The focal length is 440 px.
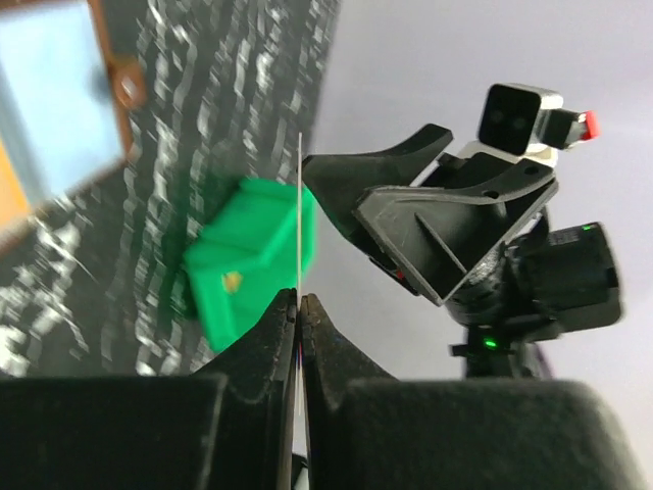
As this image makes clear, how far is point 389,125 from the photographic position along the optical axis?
0.727 m

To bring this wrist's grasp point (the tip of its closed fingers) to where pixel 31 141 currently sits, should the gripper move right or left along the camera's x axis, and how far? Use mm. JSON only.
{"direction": "left", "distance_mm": 142}

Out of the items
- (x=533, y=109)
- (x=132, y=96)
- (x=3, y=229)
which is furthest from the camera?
(x=533, y=109)

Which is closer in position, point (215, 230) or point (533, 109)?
point (533, 109)

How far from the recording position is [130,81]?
251 mm

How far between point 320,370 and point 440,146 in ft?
0.798

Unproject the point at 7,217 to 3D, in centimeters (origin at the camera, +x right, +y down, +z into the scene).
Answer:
(-16.2, -1.4, 21.4)

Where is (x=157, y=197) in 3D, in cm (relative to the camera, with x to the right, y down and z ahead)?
(-13.8, -3.9, 35.5)

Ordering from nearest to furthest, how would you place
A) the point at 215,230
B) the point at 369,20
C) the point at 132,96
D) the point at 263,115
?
the point at 132,96 → the point at 215,230 → the point at 263,115 → the point at 369,20

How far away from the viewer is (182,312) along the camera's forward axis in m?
0.440

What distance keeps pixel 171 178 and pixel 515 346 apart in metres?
0.304

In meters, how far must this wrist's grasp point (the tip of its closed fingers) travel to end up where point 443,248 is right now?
0.125

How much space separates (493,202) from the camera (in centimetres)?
24.7

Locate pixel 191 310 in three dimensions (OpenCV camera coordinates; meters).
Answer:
(-0.142, 0.069, 0.456)

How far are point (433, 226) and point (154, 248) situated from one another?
9.44 inches

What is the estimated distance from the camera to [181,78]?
34.9 cm

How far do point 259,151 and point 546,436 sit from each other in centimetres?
52.3

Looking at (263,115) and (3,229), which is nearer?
(3,229)

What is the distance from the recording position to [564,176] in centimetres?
67.4

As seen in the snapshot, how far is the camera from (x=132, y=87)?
0.253 m

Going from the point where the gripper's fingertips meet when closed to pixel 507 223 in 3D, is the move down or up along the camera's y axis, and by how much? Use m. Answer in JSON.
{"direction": "up", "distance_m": 0.031}

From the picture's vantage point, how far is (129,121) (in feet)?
0.991

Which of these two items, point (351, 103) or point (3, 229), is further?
point (351, 103)

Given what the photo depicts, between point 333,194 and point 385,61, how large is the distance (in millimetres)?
539

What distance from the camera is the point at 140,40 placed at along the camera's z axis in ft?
0.967

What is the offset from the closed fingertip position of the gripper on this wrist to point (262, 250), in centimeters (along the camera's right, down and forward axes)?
(-5.0, -1.4, 26.1)

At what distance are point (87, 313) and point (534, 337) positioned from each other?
0.328m
